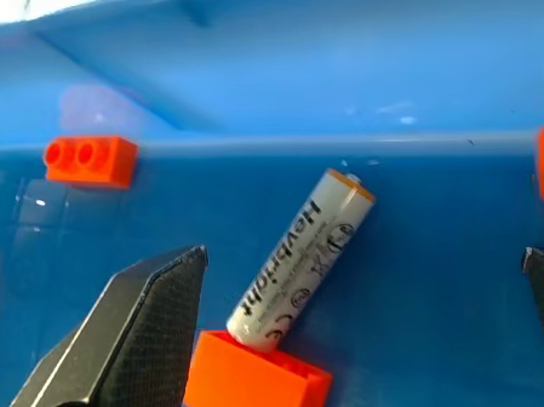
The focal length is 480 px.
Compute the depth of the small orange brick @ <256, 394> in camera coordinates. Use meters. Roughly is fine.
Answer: 0.12 meters.
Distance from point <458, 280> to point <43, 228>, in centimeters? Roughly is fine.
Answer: 16 centimeters.
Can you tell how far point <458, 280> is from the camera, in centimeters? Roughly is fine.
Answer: 11 centimeters.
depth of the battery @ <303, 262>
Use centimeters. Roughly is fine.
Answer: 13 centimeters.
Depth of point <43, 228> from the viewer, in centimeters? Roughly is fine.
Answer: 20 centimeters.
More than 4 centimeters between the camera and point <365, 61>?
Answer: Yes.
